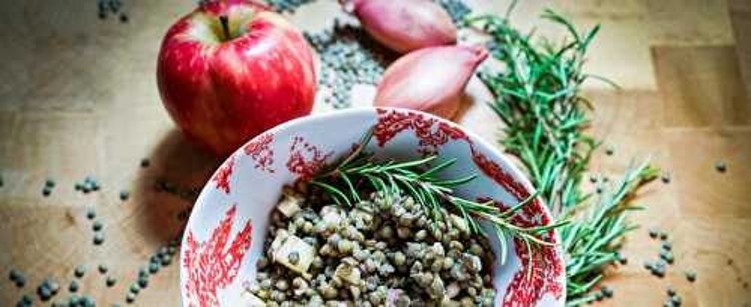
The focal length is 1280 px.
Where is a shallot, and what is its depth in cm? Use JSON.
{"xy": [430, 79], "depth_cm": 63.3}
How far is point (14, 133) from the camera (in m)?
0.648
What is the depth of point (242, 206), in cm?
57.4
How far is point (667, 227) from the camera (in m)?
0.639
